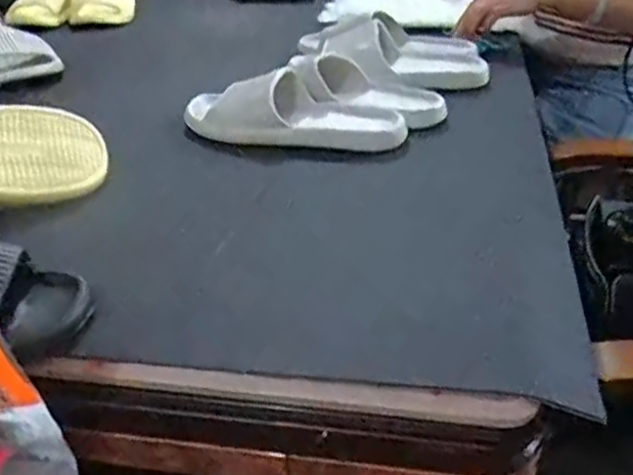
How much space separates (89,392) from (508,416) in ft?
0.917

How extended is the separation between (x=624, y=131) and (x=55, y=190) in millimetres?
1132

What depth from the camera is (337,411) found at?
0.458 m

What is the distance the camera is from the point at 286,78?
0.851 meters

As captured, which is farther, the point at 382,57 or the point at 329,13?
the point at 329,13

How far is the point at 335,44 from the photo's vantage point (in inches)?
40.42

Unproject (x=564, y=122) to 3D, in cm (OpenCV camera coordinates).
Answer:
(50.0, -23.2, 144.9)

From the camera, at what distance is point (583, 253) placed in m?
1.067

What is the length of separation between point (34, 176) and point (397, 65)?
539 millimetres

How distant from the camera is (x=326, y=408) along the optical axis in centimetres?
45.9

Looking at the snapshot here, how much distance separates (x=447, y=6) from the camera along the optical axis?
1403 mm

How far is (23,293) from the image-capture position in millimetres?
526

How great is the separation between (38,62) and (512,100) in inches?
26.94

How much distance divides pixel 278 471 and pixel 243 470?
0.026 metres

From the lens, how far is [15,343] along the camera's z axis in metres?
0.490

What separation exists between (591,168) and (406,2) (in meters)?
0.513

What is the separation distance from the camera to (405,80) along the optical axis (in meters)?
0.964

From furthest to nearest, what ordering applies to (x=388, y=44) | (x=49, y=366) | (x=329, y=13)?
(x=329, y=13), (x=388, y=44), (x=49, y=366)

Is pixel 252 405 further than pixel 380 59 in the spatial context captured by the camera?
No

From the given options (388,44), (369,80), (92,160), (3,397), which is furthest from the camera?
(388,44)

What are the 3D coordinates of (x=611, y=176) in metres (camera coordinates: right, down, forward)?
(0.509, -0.105, 1.243)

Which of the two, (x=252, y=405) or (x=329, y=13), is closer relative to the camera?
(x=252, y=405)

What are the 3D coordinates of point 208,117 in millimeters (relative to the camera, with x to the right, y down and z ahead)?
(-127, -141, 848)
